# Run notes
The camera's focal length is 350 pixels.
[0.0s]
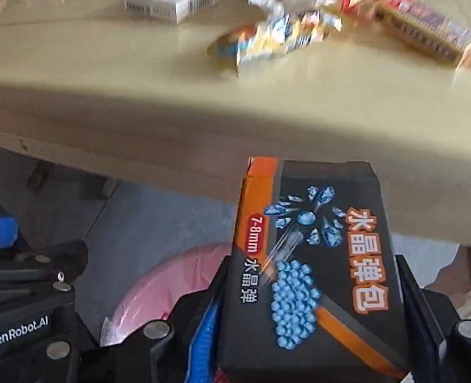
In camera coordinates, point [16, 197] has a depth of 31 inches.
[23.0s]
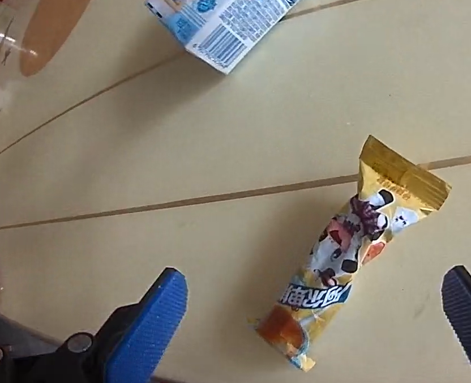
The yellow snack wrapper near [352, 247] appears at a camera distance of 5 inches.
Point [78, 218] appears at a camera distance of 11 inches.
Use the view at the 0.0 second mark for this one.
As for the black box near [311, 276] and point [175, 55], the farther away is point [175, 55].
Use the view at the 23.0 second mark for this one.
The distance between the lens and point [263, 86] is 7 inches.
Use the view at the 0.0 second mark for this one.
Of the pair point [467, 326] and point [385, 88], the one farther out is point [385, 88].
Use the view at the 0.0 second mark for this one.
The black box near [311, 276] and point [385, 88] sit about 7 inches from each other.
